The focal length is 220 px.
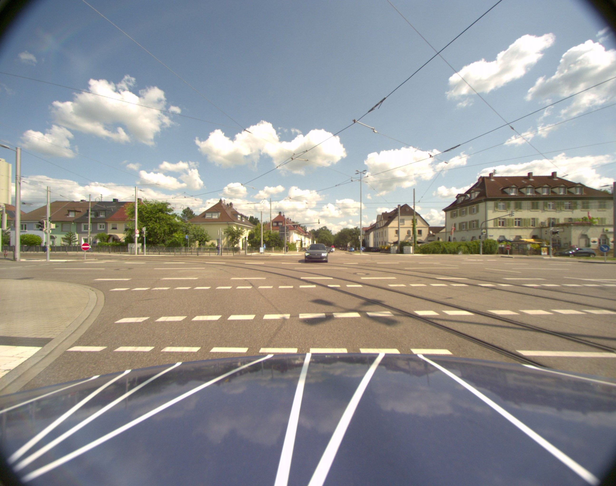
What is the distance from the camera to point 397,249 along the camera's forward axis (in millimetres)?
44436

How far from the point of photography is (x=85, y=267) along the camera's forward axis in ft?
46.0

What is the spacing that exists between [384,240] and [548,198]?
33446 millimetres

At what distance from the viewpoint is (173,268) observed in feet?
45.1

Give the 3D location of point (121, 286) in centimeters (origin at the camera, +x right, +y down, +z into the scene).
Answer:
(-739, 161, 853)

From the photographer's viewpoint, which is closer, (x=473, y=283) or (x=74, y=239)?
(x=473, y=283)

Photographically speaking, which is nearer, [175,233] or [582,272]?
[582,272]

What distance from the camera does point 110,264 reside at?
15747 mm

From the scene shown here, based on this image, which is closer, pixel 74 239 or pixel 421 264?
pixel 421 264

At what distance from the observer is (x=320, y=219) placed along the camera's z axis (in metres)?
39.0

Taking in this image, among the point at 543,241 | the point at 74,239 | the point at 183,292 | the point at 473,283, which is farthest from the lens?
the point at 74,239

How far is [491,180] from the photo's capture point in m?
44.3

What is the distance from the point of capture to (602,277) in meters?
10.1

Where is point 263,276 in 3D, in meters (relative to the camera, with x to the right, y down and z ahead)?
(-2.18, 1.48, 10.35)

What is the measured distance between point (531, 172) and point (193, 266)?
6334 cm

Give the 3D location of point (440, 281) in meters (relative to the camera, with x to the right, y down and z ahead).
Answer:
(5.36, 1.47, 8.79)

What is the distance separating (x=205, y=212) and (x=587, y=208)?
7268 cm

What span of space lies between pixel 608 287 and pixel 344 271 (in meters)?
9.76

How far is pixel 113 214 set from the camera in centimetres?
4517

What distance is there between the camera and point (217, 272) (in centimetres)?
1172

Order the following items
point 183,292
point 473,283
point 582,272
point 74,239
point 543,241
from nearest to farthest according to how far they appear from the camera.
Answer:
point 183,292 → point 473,283 → point 582,272 → point 543,241 → point 74,239

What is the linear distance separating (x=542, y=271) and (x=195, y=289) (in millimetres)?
17524

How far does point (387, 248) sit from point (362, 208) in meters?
16.4
